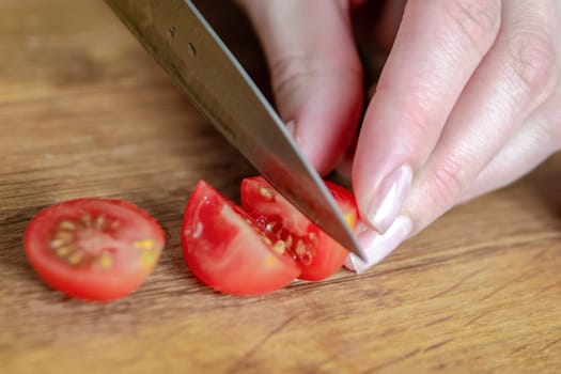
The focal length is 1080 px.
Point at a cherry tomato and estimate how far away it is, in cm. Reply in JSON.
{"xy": [94, 247], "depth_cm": 23.5}
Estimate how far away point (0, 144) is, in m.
0.281
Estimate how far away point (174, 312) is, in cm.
23.9
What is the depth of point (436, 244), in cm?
27.6
